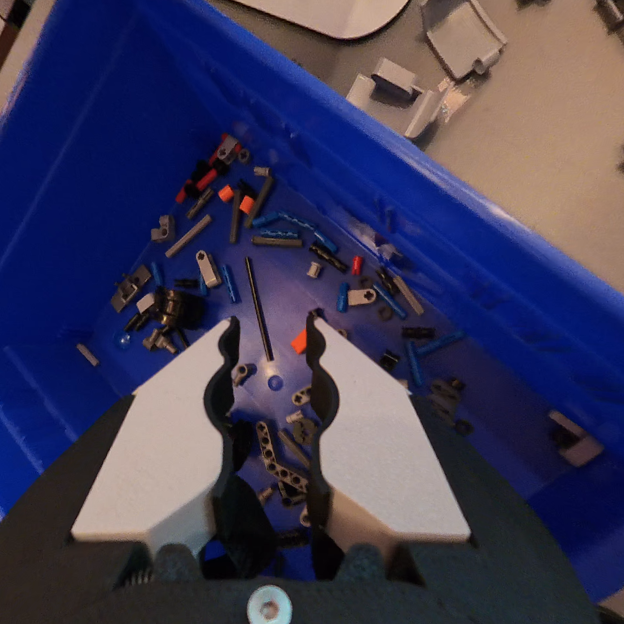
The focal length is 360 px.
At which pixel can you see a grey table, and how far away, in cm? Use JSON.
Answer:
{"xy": [541, 81], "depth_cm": 20.0}

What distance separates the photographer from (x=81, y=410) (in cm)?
20.7

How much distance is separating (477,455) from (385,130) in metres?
0.087

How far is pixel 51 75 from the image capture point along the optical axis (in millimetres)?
154

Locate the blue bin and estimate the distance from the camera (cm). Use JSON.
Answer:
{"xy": [66, 218], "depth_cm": 19.3}

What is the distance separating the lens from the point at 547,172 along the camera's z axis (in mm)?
195

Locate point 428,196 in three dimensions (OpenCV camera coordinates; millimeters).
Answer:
(32, -31, 112)

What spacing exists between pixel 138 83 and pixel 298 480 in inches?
8.78

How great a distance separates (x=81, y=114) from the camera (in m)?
0.171

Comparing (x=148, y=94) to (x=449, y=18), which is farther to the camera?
(x=449, y=18)

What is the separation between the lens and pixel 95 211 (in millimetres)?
202

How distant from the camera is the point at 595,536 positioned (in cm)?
13.5

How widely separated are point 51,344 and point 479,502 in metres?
0.270

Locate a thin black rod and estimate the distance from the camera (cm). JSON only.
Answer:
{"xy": [258, 308], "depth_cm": 21.9}

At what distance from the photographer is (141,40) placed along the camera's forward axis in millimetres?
173

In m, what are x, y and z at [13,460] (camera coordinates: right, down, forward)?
(-0.150, 0.075, 0.158)

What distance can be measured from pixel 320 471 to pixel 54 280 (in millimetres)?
216

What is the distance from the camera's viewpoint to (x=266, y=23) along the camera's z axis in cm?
24.0
